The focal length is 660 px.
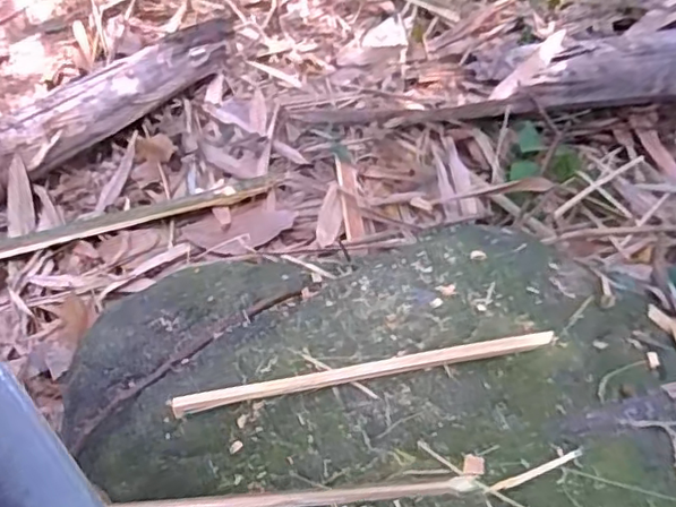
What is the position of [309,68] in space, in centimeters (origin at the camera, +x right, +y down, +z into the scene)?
(-5.4, -29.4, 112.6)

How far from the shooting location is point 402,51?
1105 millimetres

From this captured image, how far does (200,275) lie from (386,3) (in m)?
0.82

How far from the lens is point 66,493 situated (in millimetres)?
197

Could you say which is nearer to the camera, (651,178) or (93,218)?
(93,218)

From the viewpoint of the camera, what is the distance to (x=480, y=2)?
117.8cm

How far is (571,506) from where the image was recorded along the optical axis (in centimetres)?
35.4

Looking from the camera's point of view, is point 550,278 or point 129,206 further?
point 129,206

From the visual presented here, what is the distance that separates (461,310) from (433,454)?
9.8 centimetres

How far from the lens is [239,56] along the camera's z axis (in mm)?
1138

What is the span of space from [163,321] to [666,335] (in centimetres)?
34.8

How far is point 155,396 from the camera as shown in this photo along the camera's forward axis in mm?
425

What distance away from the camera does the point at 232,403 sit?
0.39 m

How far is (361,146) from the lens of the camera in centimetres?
94.5

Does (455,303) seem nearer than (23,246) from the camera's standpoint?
Yes

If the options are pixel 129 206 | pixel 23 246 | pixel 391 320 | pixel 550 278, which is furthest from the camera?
pixel 129 206

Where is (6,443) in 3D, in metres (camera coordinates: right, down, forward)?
(-0.103, 0.059, 0.188)

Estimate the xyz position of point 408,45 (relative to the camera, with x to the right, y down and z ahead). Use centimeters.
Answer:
(10.1, -32.0, 112.2)

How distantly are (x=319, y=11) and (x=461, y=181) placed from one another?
18.73 inches

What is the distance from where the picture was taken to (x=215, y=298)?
1.614 feet

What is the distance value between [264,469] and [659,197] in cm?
71.7

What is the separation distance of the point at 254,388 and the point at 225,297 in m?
0.12

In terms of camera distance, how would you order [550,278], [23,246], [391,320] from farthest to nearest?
1. [23,246]
2. [550,278]
3. [391,320]
